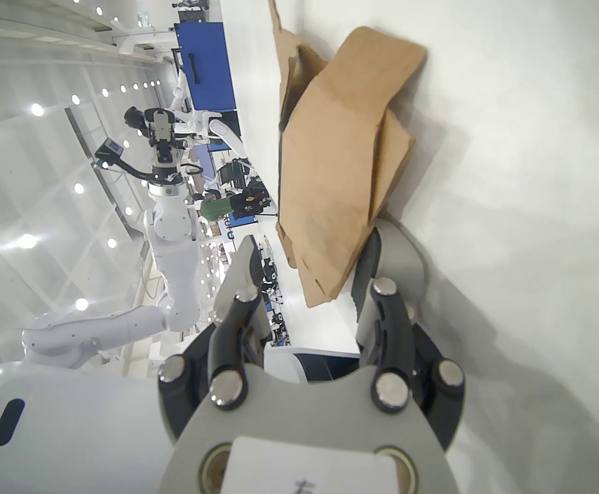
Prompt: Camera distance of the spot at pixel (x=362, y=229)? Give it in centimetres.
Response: 10.0

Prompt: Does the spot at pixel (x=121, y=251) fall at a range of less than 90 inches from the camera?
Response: nope

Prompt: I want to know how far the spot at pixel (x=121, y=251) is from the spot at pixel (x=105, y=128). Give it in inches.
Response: 113.4

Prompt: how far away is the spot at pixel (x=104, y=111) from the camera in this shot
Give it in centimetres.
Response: 476.2

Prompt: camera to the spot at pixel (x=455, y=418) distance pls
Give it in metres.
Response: 0.059

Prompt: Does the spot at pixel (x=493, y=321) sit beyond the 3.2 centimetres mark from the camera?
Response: yep

